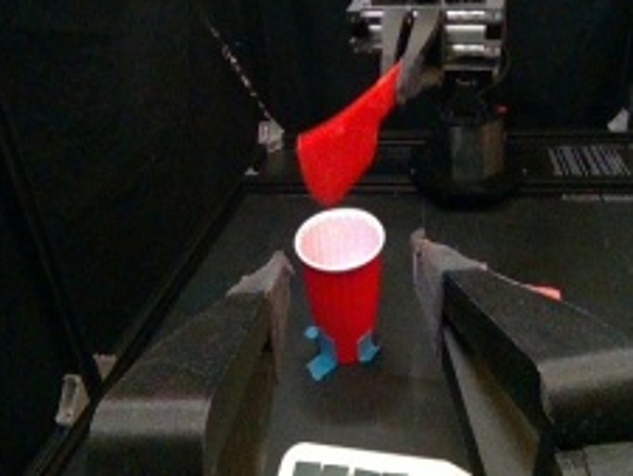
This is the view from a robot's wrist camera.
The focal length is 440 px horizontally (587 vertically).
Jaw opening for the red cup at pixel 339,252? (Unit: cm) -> 7.5 centimeters, roughly.
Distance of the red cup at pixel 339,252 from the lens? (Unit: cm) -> About 53.7 centimeters from the camera.
